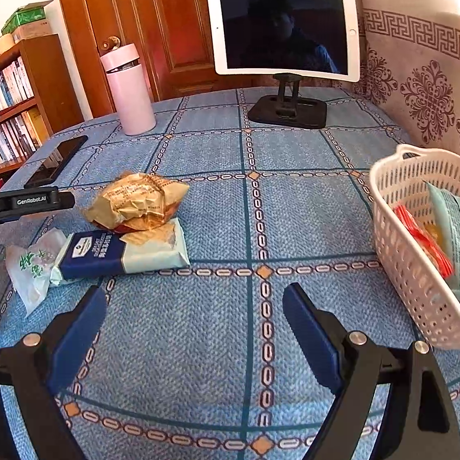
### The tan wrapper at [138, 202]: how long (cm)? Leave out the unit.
7.8

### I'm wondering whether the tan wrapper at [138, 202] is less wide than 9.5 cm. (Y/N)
Y

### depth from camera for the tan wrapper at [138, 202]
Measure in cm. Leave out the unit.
20.5

